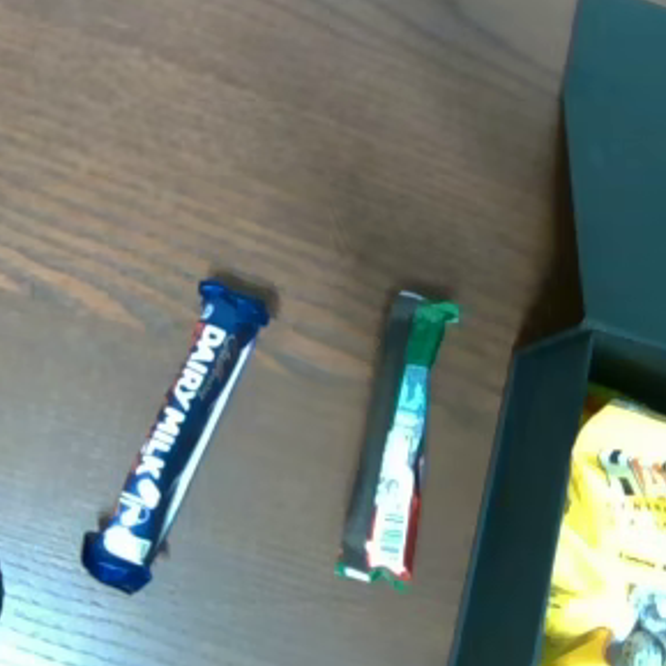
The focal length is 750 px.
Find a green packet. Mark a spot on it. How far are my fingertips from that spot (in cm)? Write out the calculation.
Where the fingertips would meet: pixel (327, 560), depth ≈ 9.5 cm
Green packet: pixel (379, 545), depth ≈ 34.1 cm
Ahead = object depth - fingertip depth = 34.1 - 9.5 = 24.6 cm
Right of the fingertips ≈ 2.1 cm
Down from the fingertips ≈ 8.0 cm
Distance = sqrt(ahead^2 + right^2 + down^2) = sqrt(24.6^2 + 2.1^2 + 8.0^2) = 26.0 cm
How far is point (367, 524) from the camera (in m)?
0.34
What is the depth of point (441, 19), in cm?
43.5
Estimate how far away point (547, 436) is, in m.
0.33
